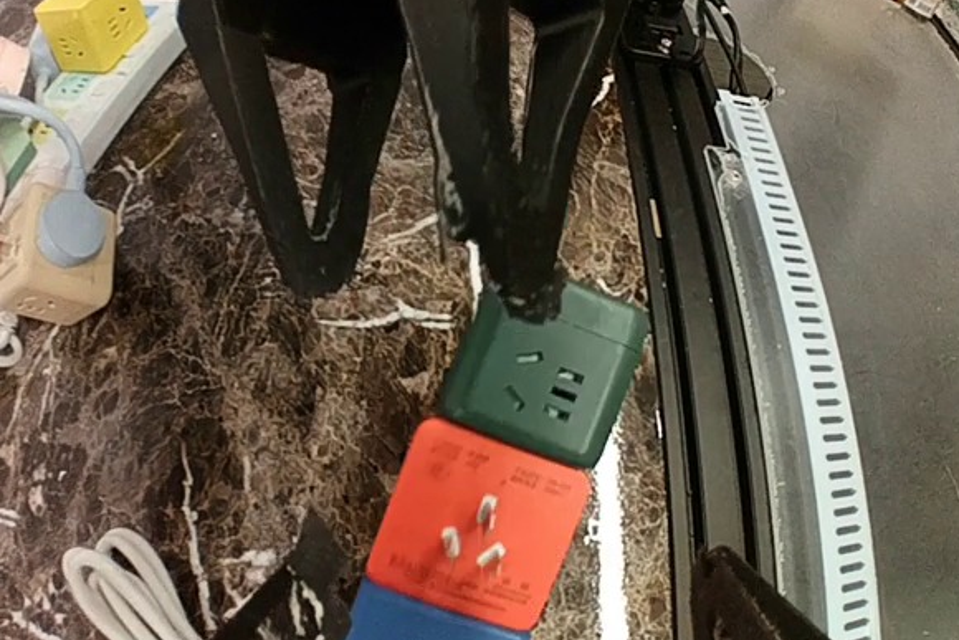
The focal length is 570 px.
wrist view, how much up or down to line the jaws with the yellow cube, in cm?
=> up by 13.6
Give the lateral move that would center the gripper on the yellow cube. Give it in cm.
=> left by 29.4
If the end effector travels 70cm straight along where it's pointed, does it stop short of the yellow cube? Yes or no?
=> no
